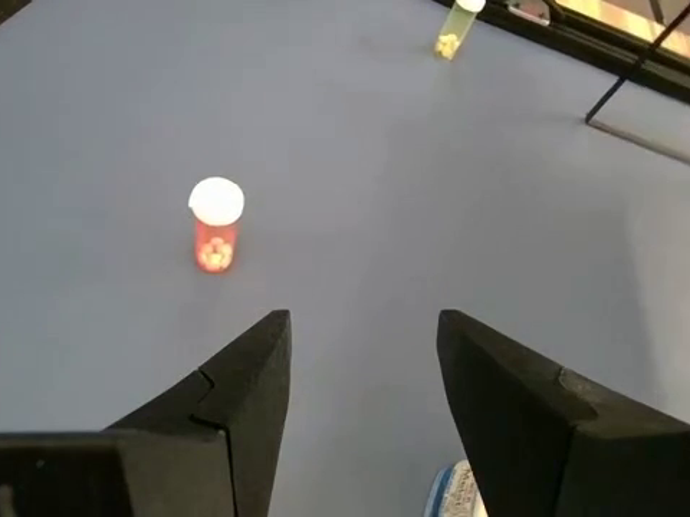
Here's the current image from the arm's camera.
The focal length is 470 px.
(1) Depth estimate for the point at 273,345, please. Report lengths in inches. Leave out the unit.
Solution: 3.3
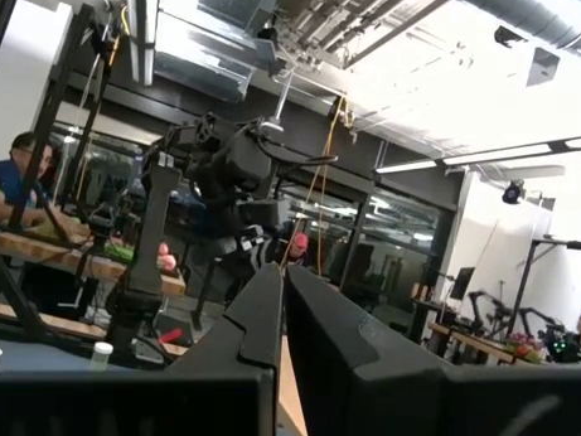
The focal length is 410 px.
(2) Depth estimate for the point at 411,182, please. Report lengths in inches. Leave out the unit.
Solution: 197.2
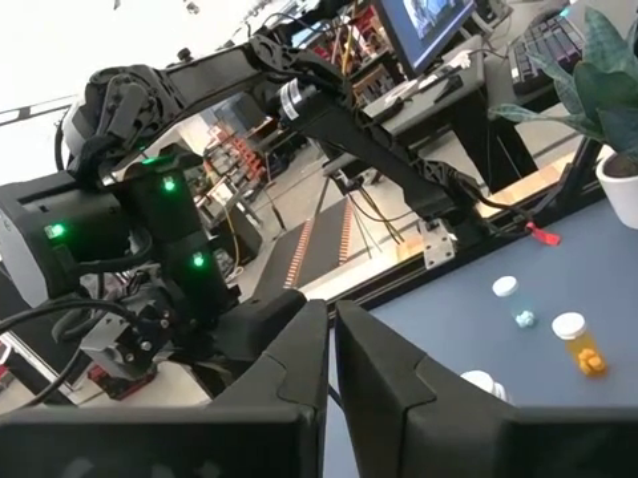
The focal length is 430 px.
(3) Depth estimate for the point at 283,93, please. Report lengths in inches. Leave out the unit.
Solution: 19.2
